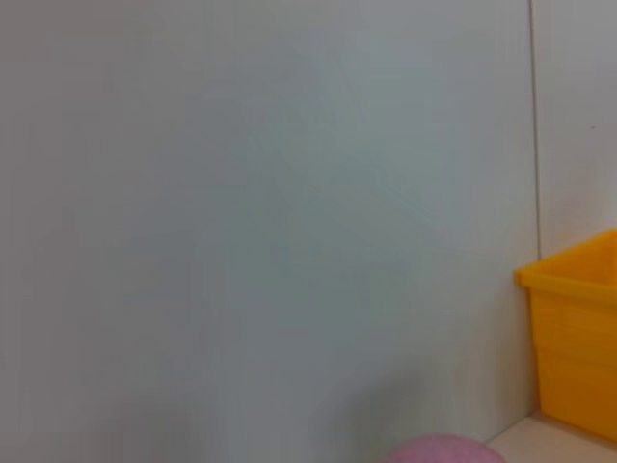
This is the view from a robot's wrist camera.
Please tell me the depth of the spot at pixel <391, 110> as seen from the camera. (in centimetres)
35.0 centimeters
Tell me the distance from the viewpoint to the spot at pixel <372, 279>. (in centimetres)
35.5 centimeters
What is the range offset of the spot at pixel <533, 242> behind the spot at pixel <279, 262>, in centimetres?
13.5 centimeters
For the spot at pixel <468, 247> and the spot at pixel <215, 295>, which is farther from the camera?
the spot at pixel <468, 247>
What's the 3D distance the spot at pixel <279, 262> to the spot at pixel <391, 110>, in centimetres?
11.6 centimeters
